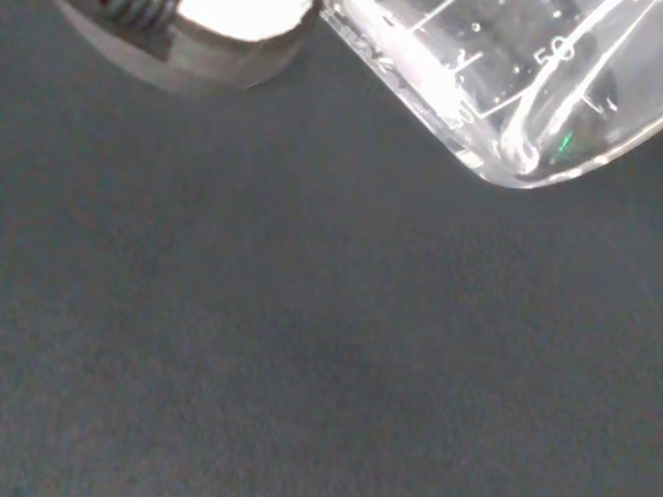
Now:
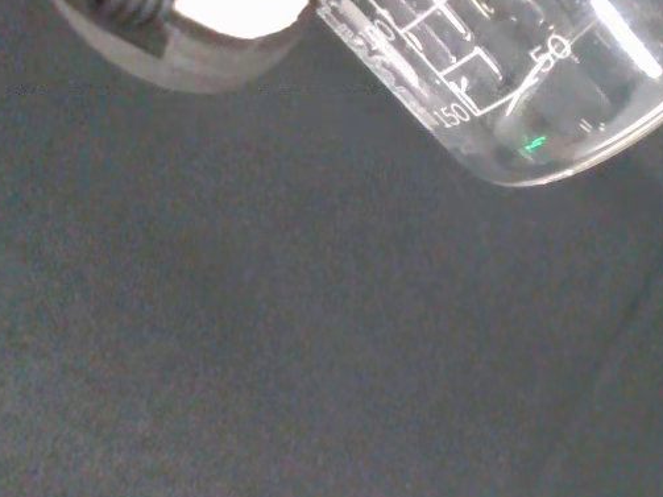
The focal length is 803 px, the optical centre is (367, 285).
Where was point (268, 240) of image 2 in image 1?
[395, 315]
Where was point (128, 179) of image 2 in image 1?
[247, 265]
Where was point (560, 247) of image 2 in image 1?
out of view
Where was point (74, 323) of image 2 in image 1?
[202, 415]
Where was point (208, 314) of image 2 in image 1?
[338, 398]
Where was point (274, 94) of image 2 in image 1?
[388, 165]
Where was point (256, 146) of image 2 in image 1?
[374, 220]
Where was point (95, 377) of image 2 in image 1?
[225, 472]
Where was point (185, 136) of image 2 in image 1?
[300, 216]
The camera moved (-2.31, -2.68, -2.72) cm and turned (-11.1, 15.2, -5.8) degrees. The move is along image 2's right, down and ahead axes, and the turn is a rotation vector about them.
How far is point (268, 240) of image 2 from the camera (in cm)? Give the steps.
Match in image 1: (395, 315)
Lens distortion: small
Corrected for the turn = (395, 315) rotated by (11.1, -15.2, 5.8) degrees = (182, 148)
Shift in y = 148 - 240 = -92 px
Pixels from centre = 148 - 285 = -137 px
Depth = (focal length * move down - pixels from centre * move ahead) / shift = (803 * (-2.68) - (-137) * (-2.72)) / (-92) = (-2152.04 - 372.64) / (-92) = -2524.68 / (-92) = 27.4 cm
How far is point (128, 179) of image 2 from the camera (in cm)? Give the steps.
Match in image 1: (247, 265)
Lens distortion: small
Corrected for the turn = (247, 265) rotated by (11.1, -15.2, 5.8) degrees = (19, 73)
Shift in x = 19 - 128 = -109 px
Pixels from centre = 19 - 367 = -348 px
Depth = (focal length * move right - pixels from centre * move ahead) / shift = (803 * (-2.31) - (-348) * (-2.72)) / (-109) = (-1854.93 - 946.56) / (-109) = -2801.49 / (-109) = 25.7 cm
